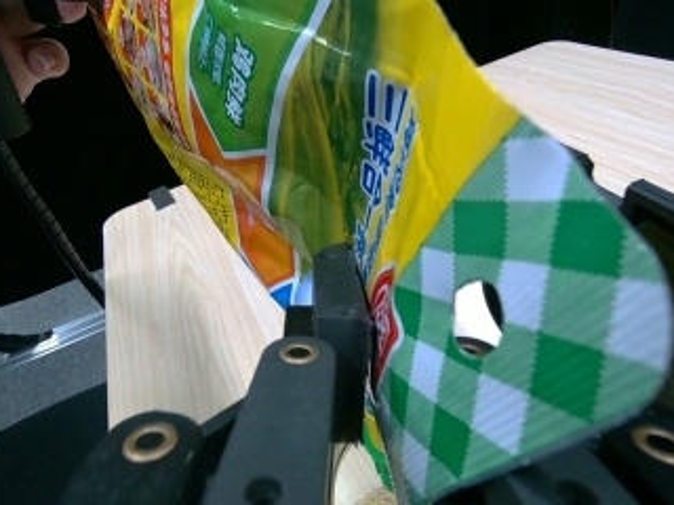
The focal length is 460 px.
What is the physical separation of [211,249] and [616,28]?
134.7cm

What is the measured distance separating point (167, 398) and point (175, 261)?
140mm

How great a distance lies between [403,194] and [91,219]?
124.4cm

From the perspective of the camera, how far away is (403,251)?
70mm

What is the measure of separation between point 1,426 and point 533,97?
132.2cm

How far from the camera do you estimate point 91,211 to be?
112.5 centimetres

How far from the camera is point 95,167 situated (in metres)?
1.072

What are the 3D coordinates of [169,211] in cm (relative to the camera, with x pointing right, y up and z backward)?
(-17.0, 4.2, -45.5)

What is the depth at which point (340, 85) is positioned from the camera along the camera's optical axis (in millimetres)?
84

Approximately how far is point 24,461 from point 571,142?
1.691 feet

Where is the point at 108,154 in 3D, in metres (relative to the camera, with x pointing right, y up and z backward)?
(-0.547, 0.234, -1.066)

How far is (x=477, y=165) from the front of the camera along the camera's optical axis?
54mm

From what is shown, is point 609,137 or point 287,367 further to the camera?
point 609,137

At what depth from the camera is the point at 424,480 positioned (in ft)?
0.213

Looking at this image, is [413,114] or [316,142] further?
[316,142]

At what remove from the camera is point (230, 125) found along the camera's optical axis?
4.56 inches

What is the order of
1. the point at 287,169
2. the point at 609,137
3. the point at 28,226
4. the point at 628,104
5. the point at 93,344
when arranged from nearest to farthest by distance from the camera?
the point at 287,169
the point at 609,137
the point at 628,104
the point at 28,226
the point at 93,344

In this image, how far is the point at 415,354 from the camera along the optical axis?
69mm

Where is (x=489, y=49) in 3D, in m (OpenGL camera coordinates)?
(0.475, 0.635, -1.446)

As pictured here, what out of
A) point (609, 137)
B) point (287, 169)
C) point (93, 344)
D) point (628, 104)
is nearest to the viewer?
point (287, 169)

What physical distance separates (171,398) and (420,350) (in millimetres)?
249

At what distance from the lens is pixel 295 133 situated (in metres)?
0.100

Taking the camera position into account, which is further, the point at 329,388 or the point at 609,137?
the point at 609,137
